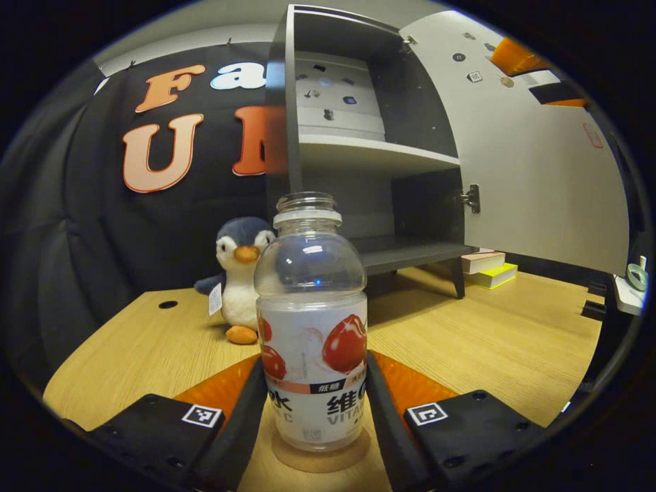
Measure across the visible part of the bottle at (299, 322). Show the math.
Physical size ~ 5.5 cm
Opposite edges: (261, 324), (367, 319)
Size in pixels = sqrt((367 - 261)**2 + (324 - 319)**2) = 106 px
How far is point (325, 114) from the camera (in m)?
0.483
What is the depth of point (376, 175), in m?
0.463
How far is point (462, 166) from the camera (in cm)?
29.3
